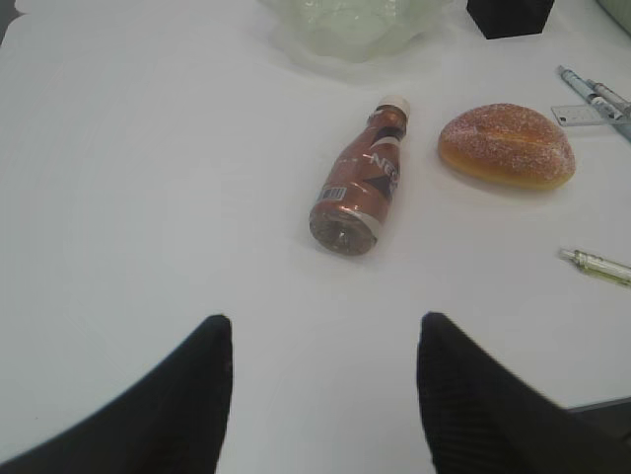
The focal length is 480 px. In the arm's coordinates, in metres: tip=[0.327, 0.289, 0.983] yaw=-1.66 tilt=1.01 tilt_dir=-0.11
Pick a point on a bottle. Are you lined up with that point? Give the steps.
Bottle: at (362, 178)
Where the gripper would land if it went straight down: below the image
Error right in the image ~ 0.037 m
Error up in the image ~ 0.208 m
Image right, in the arm's axes = (cos(yaw), sin(yaw)) = (cos(-1.66), sin(-1.66)) = (-0.089, -0.996)
Image up, in the arm's axes = (-sin(yaw), cos(yaw)) = (0.996, -0.089)
Move = error right * image right + error up * image up = 0.037 * (-0.089, -0.996) + 0.208 * (0.996, -0.089) = (0.204, -0.055) m
Goal = tip + move = (0.327, 0.289) + (0.204, -0.055) = (0.531, 0.234) m
Length of the move = sqrt(0.204**2 + (-0.055)**2) = 0.211 m
Lined up (within 0.02 m)? 0.211 >= 0.02, so no
